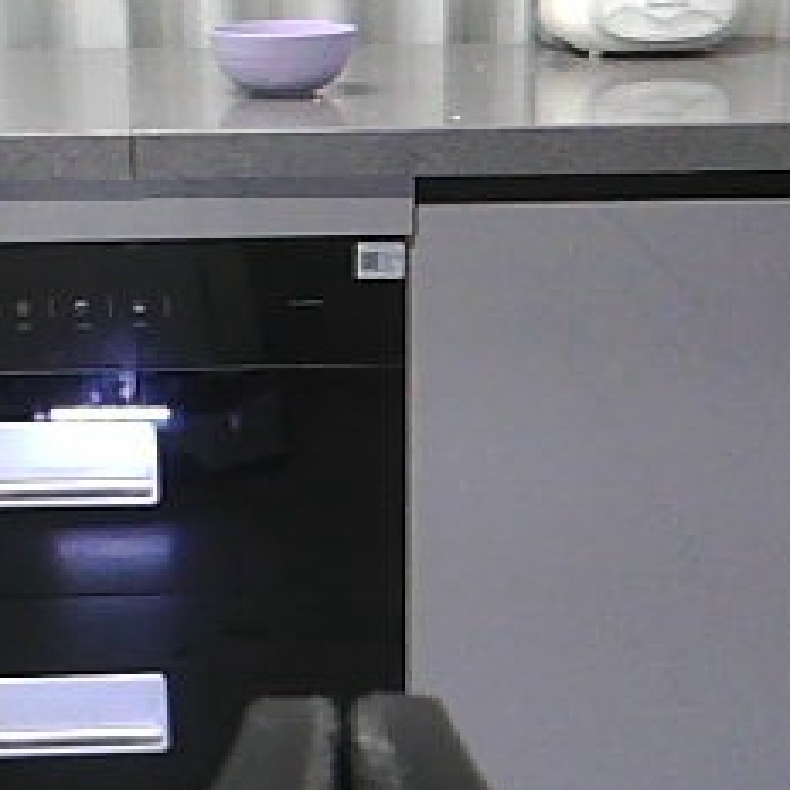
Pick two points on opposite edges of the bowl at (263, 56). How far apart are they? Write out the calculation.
Actual size ≈ 11.6 cm
Edge pixels: (216, 56), (349, 56)
Apparent size = 349 − 216 = 133 px
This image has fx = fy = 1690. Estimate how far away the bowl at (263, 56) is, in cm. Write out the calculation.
Depth = focal length × actual size / apparent size = 1690 × 11.6 / 133 = 147.4 cm
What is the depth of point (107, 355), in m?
1.387
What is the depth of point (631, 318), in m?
1.387
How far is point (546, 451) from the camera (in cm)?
142.3
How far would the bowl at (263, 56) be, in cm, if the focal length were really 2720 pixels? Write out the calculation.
Depth = focal length × actual size / apparent size = 2720 × 11.6 / 133 = 237.2 cm
